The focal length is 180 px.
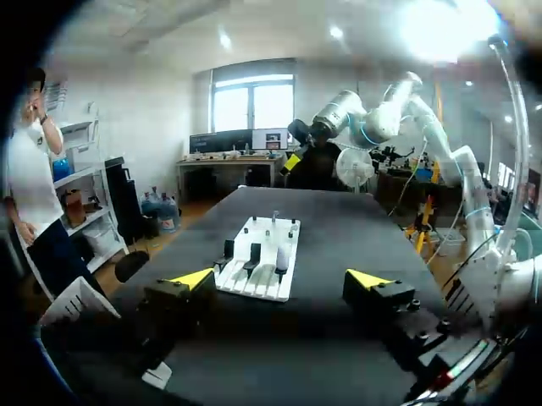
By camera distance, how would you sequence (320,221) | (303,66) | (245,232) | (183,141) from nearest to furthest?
1. (245,232)
2. (320,221)
3. (303,66)
4. (183,141)

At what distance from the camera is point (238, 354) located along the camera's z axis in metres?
0.174

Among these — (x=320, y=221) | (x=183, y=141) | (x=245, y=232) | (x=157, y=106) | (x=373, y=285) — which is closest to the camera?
(x=373, y=285)

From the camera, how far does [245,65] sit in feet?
8.093

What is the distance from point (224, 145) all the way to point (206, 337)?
9.666 feet

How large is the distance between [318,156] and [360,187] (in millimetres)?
786

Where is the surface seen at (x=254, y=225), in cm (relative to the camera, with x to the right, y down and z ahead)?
(-7.1, 5.4, 51.4)

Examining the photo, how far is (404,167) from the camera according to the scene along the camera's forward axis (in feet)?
7.110

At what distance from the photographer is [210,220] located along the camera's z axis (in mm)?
559

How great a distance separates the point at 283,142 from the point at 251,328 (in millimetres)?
2694

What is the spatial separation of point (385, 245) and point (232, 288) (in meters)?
0.392

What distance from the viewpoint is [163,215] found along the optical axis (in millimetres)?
1804

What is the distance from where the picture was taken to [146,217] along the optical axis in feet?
5.451

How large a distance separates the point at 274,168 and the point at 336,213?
1865 millimetres

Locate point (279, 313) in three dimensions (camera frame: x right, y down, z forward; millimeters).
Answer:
(2, 169, 248)

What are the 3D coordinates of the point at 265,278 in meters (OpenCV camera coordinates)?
(-0.025, 0.134, 0.314)

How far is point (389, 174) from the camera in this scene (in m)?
1.502

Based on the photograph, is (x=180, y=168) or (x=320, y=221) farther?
(x=180, y=168)

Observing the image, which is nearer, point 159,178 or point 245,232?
point 245,232

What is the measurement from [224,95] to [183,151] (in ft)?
4.471

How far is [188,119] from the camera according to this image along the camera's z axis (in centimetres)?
269.8

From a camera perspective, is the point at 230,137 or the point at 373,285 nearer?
the point at 373,285

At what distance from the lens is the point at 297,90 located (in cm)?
254.0
